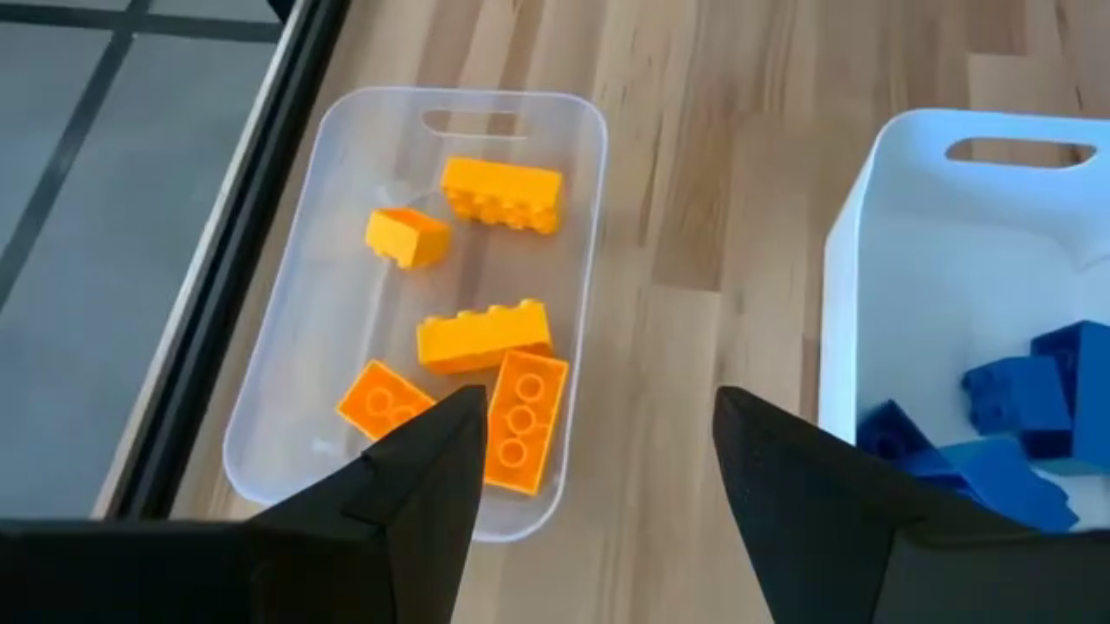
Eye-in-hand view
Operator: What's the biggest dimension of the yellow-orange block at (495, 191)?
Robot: 0.066 meters
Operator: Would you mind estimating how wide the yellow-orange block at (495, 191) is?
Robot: 0.032 meters
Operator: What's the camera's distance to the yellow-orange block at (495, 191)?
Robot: 0.303 meters
